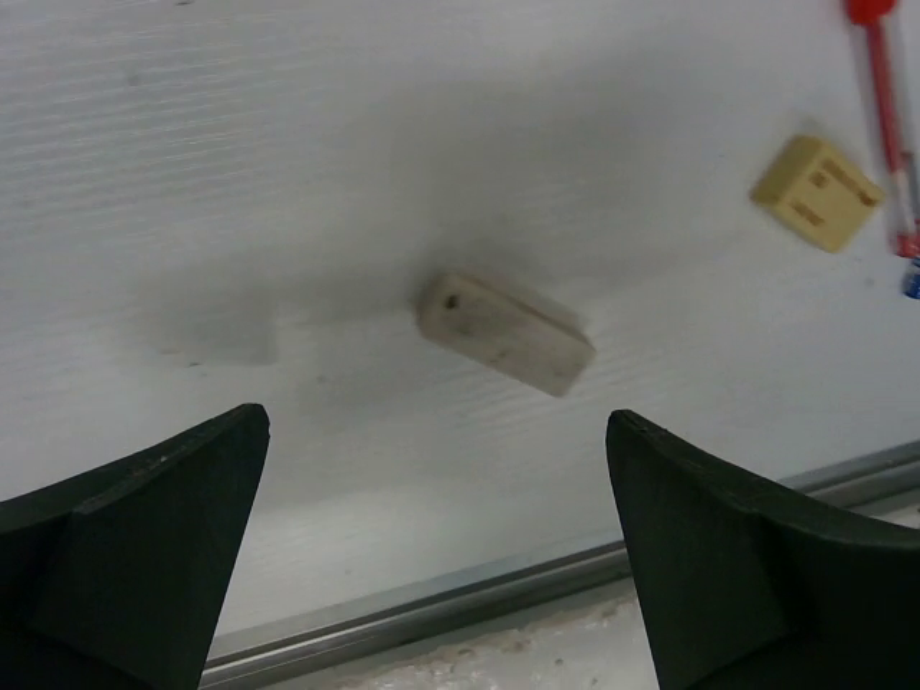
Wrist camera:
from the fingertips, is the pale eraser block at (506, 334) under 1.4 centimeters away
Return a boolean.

False

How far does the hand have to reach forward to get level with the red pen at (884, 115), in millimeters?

It's 75 millimeters.

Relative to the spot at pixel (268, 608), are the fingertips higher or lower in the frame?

In the frame, the fingertips appear higher than the spot at pixel (268, 608).

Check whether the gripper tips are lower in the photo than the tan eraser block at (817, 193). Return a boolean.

True.

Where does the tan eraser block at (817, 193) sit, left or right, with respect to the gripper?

I'm going with right.

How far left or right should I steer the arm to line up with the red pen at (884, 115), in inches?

For the red pen at (884, 115): 5 inches right.

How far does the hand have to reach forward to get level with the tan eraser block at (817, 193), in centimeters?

Estimated 6 centimeters.

